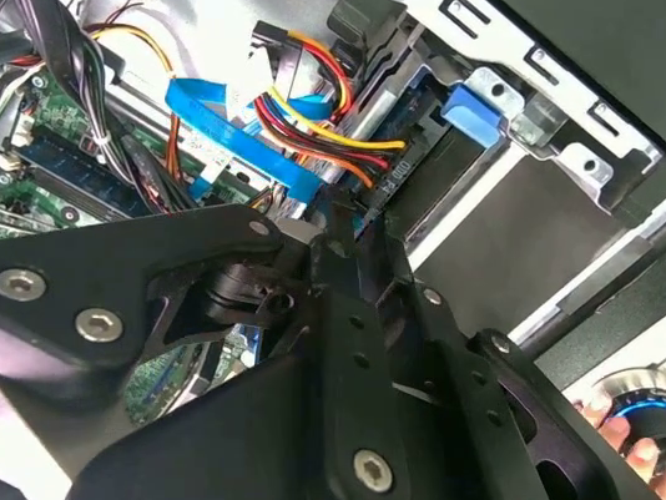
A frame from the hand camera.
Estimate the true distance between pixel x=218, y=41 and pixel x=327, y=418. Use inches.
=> 10.3 in.
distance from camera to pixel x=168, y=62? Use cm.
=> 26.6 cm.
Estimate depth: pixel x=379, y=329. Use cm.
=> 9.2 cm.
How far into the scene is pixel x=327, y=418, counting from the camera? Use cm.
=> 6.7 cm.
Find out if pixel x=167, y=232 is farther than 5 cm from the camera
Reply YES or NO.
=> YES.
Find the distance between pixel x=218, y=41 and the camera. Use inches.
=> 11.0 in.
